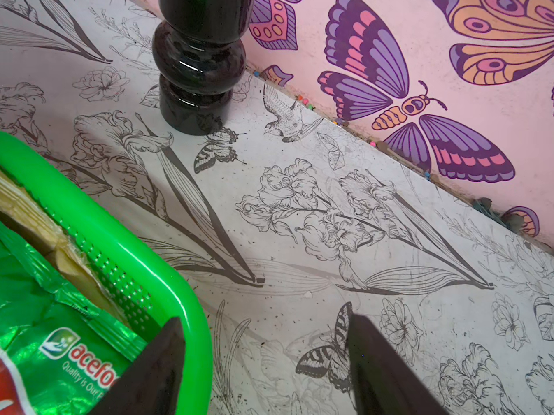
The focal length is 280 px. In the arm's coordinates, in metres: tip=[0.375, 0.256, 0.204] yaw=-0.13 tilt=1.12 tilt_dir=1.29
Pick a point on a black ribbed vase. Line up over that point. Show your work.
Black ribbed vase: pixel (200, 40)
Going straight down, the gripper lands at: (203, 369)
Offset right in the image ≈ -0.055 m
Offset up in the image ≈ 0.238 m
Image right, in the arm's axes = (cos(yaw), sin(yaw)) = (cos(-0.13), sin(-0.13)) = (0.992, -0.130)
Image up, in the arm's axes = (-sin(yaw), cos(yaw)) = (0.130, 0.992)
Move = offset right × image right + offset up × image up = -0.055 × (0.992, -0.130) + 0.238 × (0.130, 0.992) = (-0.024, 0.243) m
Goal = tip + move = (0.375, 0.256) + (-0.024, 0.243) = (0.351, 0.499) m
Length of the move = √((-0.024)² + 0.243²) = 0.244 m
Lined up before moving (within 0.02 m)? 0.244 ≥ 0.02, so no
